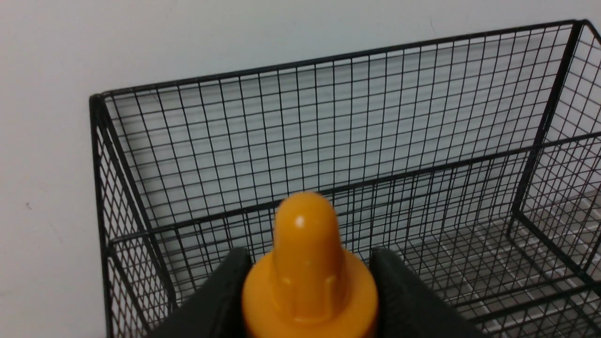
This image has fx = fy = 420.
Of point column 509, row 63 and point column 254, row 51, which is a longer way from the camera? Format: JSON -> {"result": "point column 509, row 63"}
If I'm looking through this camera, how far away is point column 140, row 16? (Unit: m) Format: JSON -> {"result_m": 0.252}
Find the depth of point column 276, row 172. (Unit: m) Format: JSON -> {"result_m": 0.352}
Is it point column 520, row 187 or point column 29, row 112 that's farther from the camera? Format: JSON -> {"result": "point column 520, row 187"}
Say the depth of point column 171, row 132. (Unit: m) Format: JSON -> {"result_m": 0.302}
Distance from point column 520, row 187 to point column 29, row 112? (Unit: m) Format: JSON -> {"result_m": 0.469}
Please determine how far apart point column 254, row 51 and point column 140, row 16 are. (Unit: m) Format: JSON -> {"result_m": 0.072}
